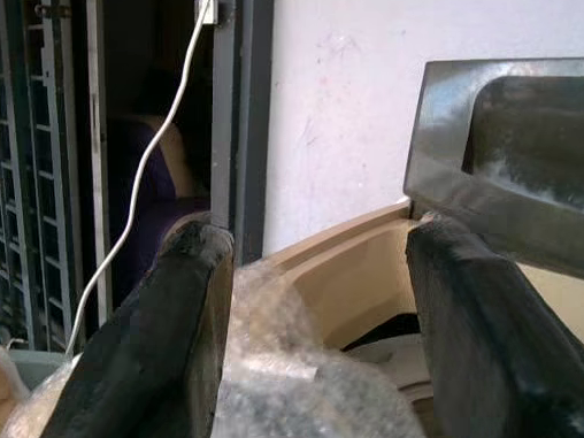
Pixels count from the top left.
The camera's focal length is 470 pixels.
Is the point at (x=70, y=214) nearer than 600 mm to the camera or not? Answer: no
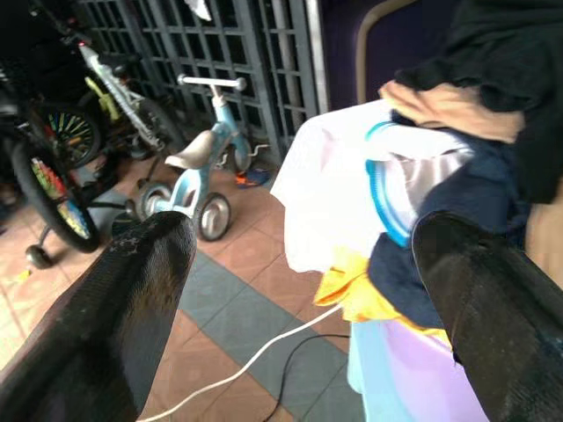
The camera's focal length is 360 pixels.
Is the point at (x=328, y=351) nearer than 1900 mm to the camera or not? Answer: yes
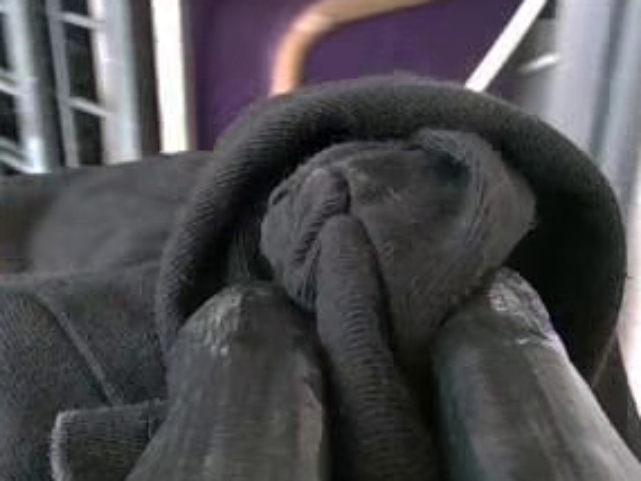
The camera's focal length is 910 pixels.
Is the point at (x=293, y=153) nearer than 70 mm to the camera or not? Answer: no
